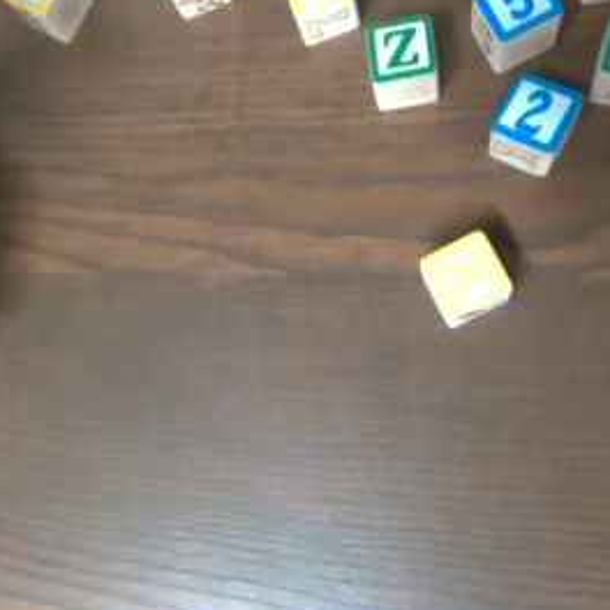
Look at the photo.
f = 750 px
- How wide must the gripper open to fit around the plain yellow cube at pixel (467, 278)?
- My estimate is 1.3 in.
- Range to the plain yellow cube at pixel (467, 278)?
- Roughly 12.8 in from the viewpoint.
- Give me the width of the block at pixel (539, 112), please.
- Probably around 1.2 in.
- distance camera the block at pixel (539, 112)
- I'd estimate 12.8 in.
